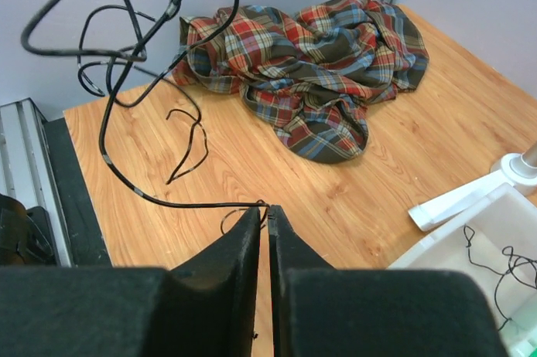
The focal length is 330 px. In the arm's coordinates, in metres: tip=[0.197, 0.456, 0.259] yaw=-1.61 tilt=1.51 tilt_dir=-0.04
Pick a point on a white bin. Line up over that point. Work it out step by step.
White bin: pixel (507, 221)
Going straight down, the gripper lands at: (260, 329)
Gap right in the picture ≈ 0.274 m
Gap up in the picture ≈ 0.104 m
Picture right, in the arm's axes = (cos(yaw), sin(yaw)) = (cos(-1.61), sin(-1.61)) = (-0.039, -0.999)
Picture up, in the arm's axes = (-sin(yaw), cos(yaw)) = (0.999, -0.039)
Move = gap right * picture right + gap up * picture up = 0.274 * (-0.039, -0.999) + 0.104 * (0.999, -0.039) = (0.093, -0.278) m
Goal = tip + move = (0.197, 0.456) + (0.093, -0.278) = (0.290, 0.178) m
Length of the move = sqrt(0.093^2 + (-0.278)^2) = 0.293 m
Lined up before moving (within 0.02 m)? 0.293 >= 0.02, so no
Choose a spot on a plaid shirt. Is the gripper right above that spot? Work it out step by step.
Plaid shirt: pixel (312, 65)
Going straight down, the gripper lands at: (260, 329)
Gap right in the picture ≈ 0.063 m
Gap up in the picture ≈ 0.339 m
Picture right, in the arm's axes = (cos(yaw), sin(yaw)) = (cos(-1.61), sin(-1.61)) = (-0.039, -0.999)
Picture up, in the arm's axes = (-sin(yaw), cos(yaw)) = (0.999, -0.039)
Move = gap right * picture right + gap up * picture up = 0.063 * (-0.039, -0.999) + 0.339 * (0.999, -0.039) = (0.336, -0.076) m
Goal = tip + move = (0.197, 0.456) + (0.336, -0.076) = (0.533, 0.380) m
Length of the move = sqrt(0.336^2 + (-0.076)^2) = 0.344 m
Lined up (within 0.02 m)? 0.344 >= 0.02, so no
